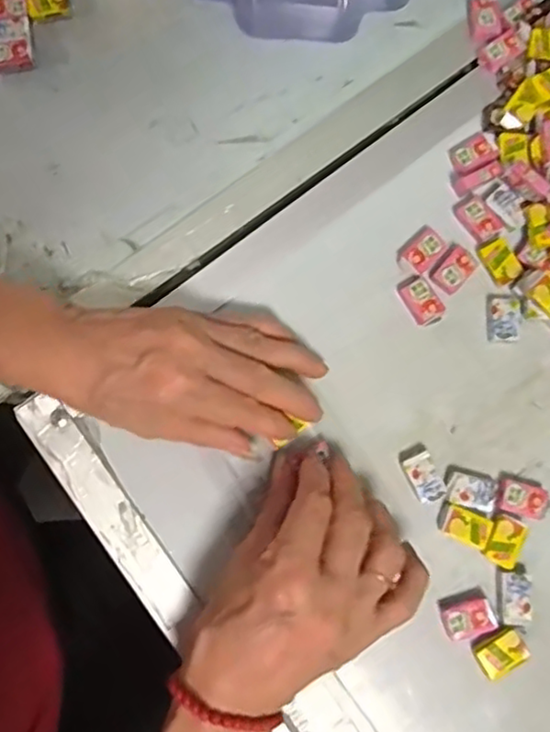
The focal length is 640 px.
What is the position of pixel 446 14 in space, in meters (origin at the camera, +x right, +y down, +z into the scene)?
(0.113, -0.232, 0.400)

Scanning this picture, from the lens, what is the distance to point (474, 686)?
0.361 metres

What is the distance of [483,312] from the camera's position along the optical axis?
37.6cm

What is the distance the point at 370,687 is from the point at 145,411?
189 mm

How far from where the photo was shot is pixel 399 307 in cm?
37.5

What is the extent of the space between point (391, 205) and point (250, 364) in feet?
0.444

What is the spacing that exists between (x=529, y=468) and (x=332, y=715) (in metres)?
0.169

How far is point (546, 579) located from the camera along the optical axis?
0.371 meters

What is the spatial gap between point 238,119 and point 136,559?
10.40 inches

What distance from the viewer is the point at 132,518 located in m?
0.359

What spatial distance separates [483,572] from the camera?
1.222ft

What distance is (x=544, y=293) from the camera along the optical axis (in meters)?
0.358

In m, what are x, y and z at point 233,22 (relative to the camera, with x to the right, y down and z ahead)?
(-0.027, -0.222, 0.389)

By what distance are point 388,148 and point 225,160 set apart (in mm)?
102

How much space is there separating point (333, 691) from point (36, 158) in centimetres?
34.7

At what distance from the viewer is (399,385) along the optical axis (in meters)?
0.377

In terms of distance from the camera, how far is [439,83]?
15.49 inches

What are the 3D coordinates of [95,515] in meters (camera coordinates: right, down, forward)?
(-0.098, 0.080, 0.358)
